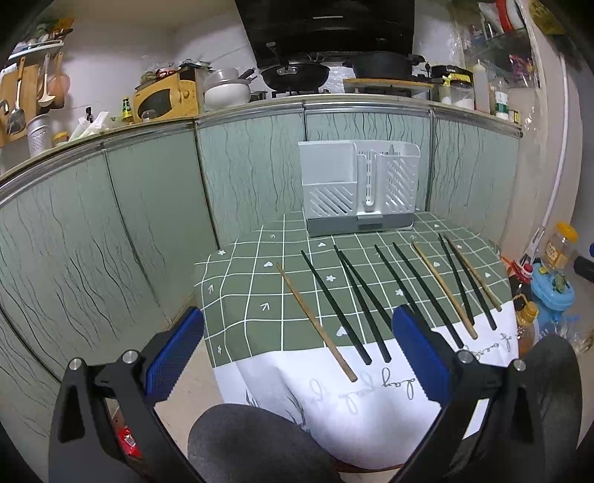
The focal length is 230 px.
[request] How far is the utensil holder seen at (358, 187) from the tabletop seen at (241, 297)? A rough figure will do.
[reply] 11 inches
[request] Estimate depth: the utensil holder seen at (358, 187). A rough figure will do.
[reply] 17 inches
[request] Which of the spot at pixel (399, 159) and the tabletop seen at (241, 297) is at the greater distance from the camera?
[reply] the spot at pixel (399, 159)
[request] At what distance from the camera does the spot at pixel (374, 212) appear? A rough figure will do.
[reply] 18 inches
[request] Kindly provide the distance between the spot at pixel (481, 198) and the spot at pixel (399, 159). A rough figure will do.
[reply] 24 inches
